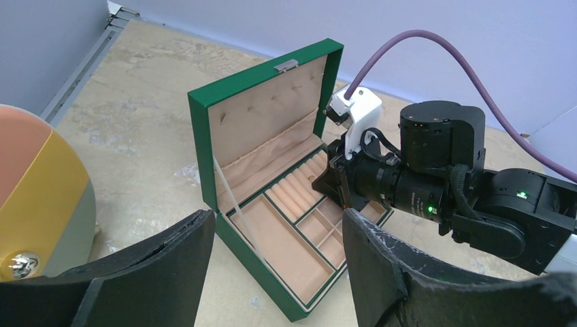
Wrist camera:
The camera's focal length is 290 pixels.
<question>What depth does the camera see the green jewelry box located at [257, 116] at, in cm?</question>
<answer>It's 36.6 centimetres away.</answer>
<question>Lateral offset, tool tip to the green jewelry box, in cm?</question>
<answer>Roughly 3.6 centimetres left for the green jewelry box.</answer>
